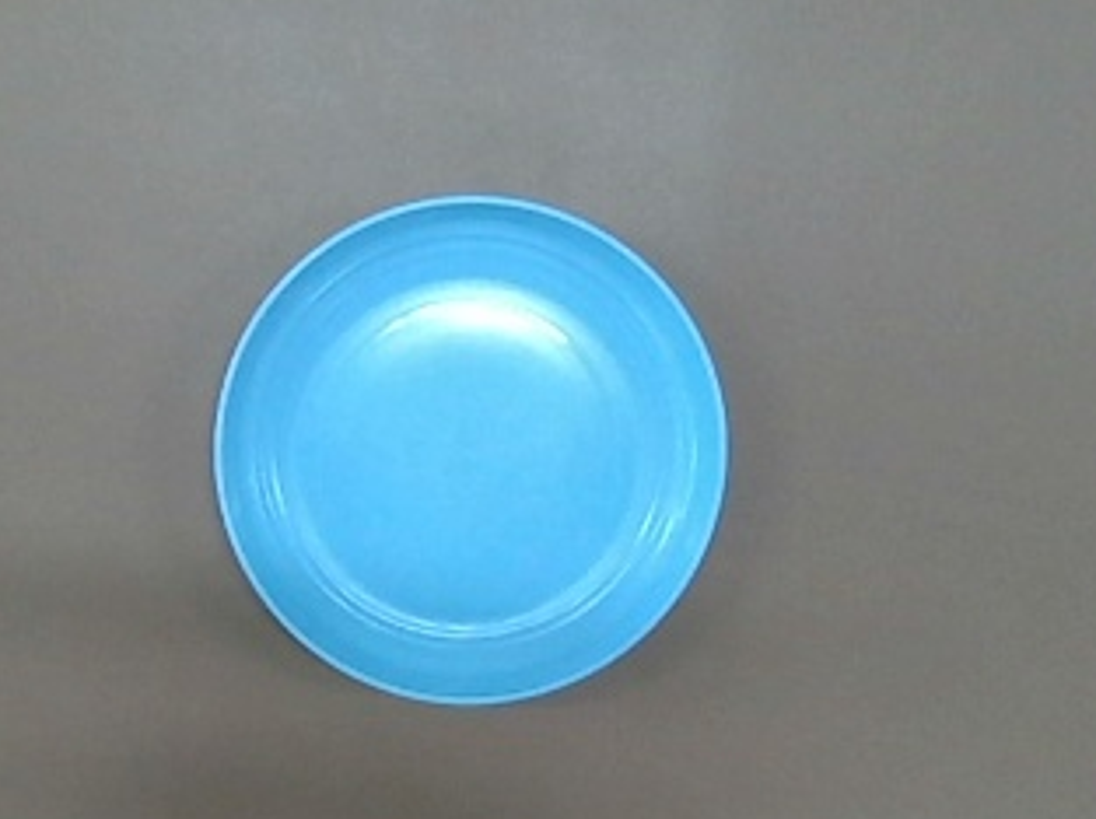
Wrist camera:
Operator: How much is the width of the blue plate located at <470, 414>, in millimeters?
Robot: Somewhere near 195 mm.
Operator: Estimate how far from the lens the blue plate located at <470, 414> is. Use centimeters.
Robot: 53.7 cm.
